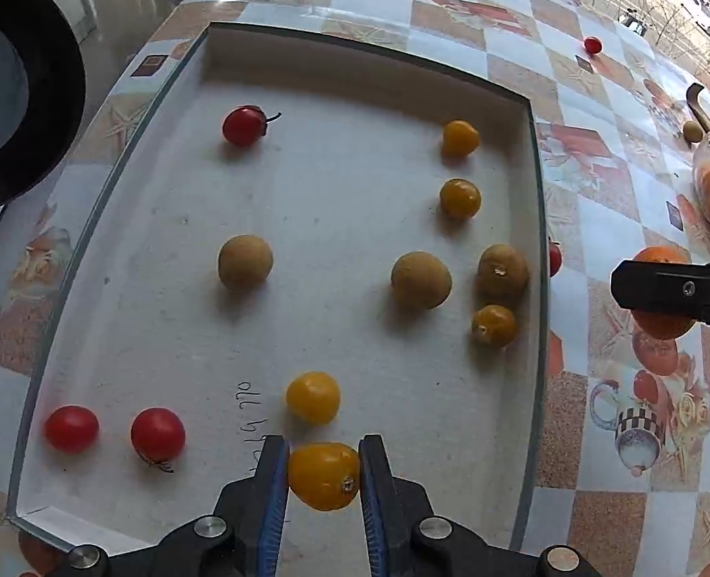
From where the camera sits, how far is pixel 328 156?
22.5 cm

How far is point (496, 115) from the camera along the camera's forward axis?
249 millimetres

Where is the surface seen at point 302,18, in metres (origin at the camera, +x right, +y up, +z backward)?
(-0.036, 0.217, -0.281)

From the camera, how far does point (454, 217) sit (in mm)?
224

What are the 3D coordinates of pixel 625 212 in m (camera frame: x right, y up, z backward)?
(0.203, 0.063, -0.264)

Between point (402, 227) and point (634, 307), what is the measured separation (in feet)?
0.397

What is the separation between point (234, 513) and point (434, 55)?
1.062 feet

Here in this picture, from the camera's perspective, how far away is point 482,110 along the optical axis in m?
0.249

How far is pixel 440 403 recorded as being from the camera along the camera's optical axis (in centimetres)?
18.5

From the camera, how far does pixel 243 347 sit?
179mm

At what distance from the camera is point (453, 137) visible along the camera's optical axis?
23.1cm

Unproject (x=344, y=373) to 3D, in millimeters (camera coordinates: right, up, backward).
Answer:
(-5, -38, -182)

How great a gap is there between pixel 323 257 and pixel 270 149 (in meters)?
0.073

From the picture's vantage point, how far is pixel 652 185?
287 mm

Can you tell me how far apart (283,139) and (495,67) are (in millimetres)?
197

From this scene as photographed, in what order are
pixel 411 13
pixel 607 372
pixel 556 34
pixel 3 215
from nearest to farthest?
pixel 607 372 → pixel 411 13 → pixel 556 34 → pixel 3 215

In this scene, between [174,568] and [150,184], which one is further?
[150,184]

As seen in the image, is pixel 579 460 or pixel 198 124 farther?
pixel 198 124

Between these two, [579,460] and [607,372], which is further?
[607,372]

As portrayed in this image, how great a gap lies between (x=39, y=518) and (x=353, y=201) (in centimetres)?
21.6

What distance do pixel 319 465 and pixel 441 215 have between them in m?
0.157

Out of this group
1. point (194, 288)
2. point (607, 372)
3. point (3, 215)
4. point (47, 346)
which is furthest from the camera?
point (3, 215)

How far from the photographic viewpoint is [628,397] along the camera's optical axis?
0.209 m
